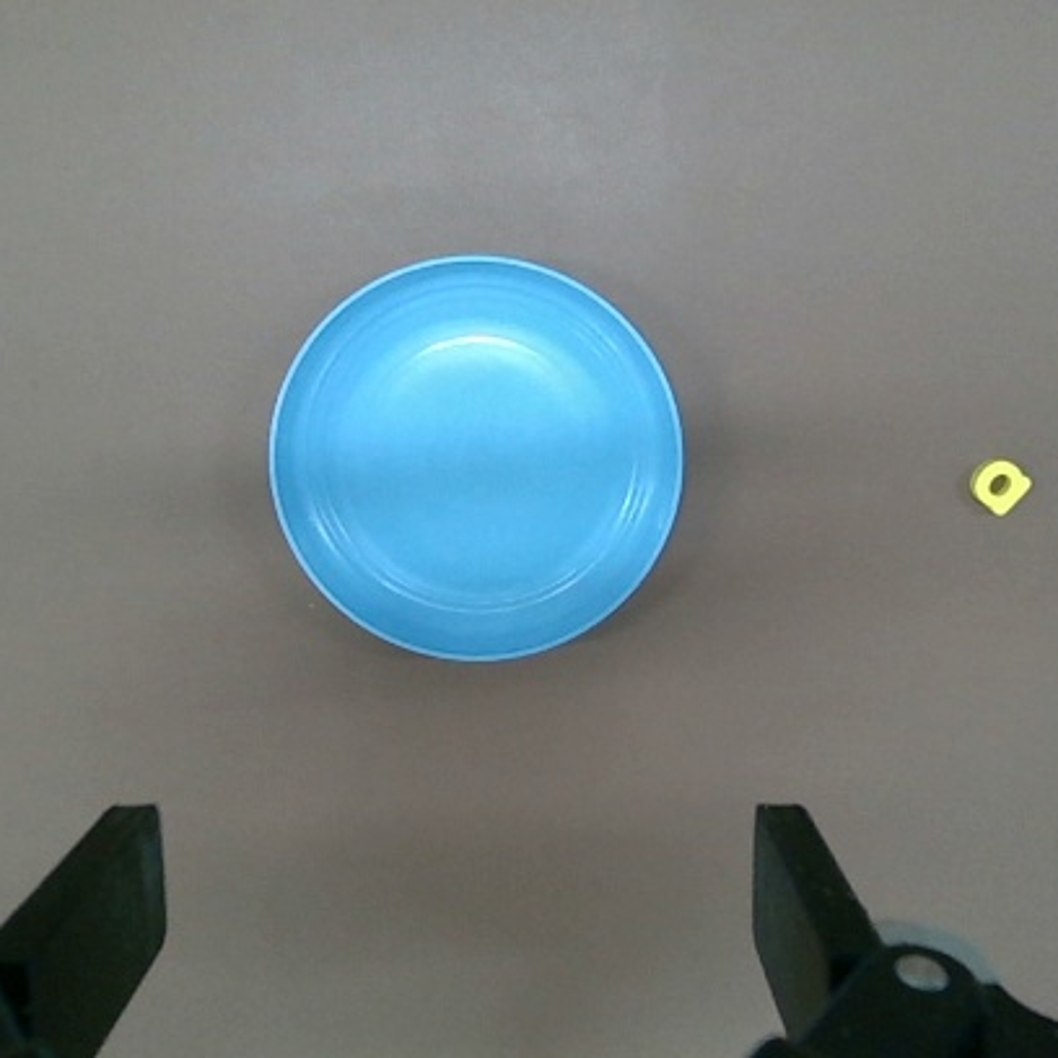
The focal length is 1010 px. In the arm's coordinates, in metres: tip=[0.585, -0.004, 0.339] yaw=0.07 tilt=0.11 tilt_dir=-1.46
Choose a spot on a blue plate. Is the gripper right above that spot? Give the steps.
Blue plate: at (478, 436)
Going straight down, the gripper lands at: (499, 437)
Gap right in the picture ≈ -0.010 m
Gap up in the picture ≈ 0.000 m
Picture right, in the arm's axes = (cos(yaw), sin(yaw)) = (cos(0.07), sin(0.07)) = (0.998, 0.070)
Picture up, in the arm's axes = (-sin(yaw), cos(yaw)) = (-0.070, 0.998)
Move = gap right × picture right + gap up × picture up = -0.010 × (0.998, 0.070) + 0.000 × (-0.070, 0.998) = (-0.010, -0.001) m
Goal = tip + move = (0.585, -0.004) + (-0.010, -0.001) = (0.575, -0.005) m
Length of the move = √((-0.010)² + (-0.001)²) = 0.010 m
Lined up (within 0.02 m)? 0.010 < 0.02, so yes
